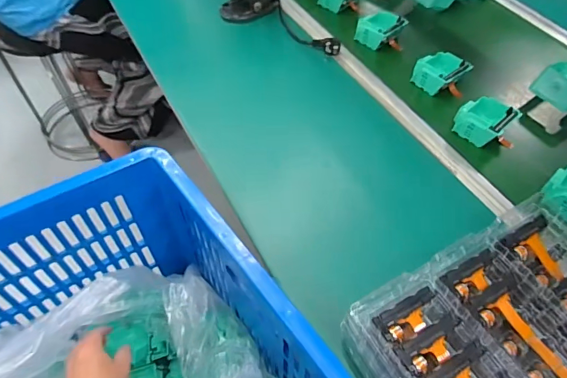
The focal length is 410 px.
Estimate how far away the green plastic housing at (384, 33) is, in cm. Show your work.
Endpoints: (356, 24), (407, 24)
Real size ≈ 10.0 cm
Size in the image = 407 - 356 = 51 px
Distance from the camera = focal length × real size / size in the image = 410 × 10.0 / 51 = 80.4 cm
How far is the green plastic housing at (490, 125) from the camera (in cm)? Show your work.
Endpoints: (454, 115), (521, 115)
Real size ≈ 10.6 cm
Size in the image = 521 - 454 = 67 px
Distance from the camera = focal length × real size / size in the image = 410 × 10.6 / 67 = 64.9 cm
